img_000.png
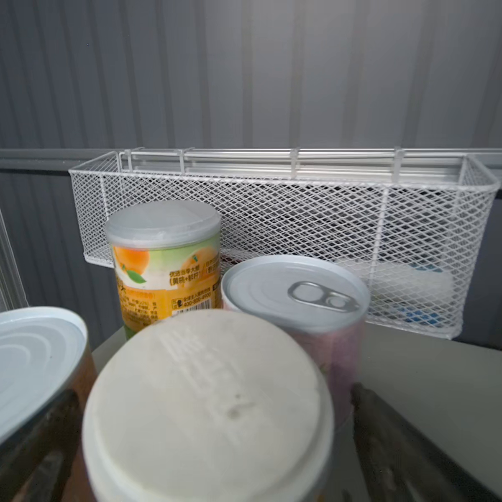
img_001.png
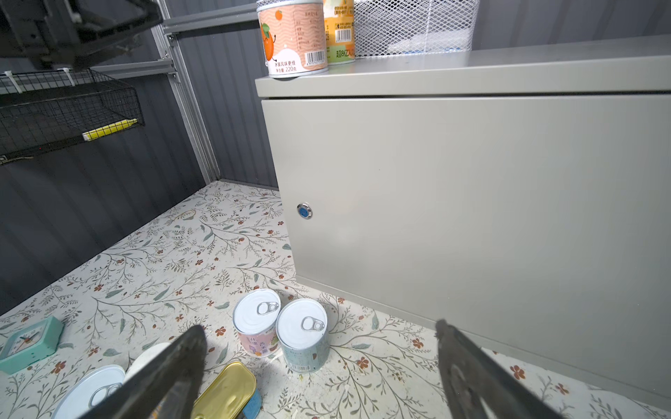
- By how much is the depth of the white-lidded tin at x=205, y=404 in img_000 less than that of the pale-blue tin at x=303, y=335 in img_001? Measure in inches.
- 10.1 in
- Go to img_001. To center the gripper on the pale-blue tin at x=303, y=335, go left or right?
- Left
